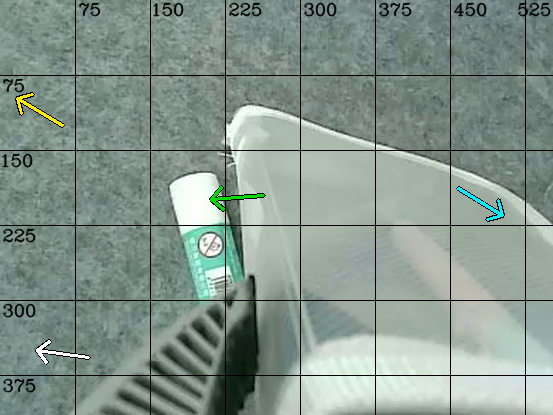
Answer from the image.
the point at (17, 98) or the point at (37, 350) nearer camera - The point at (37, 350).
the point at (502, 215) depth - 0.321 m.
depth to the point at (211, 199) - 0.285 m.
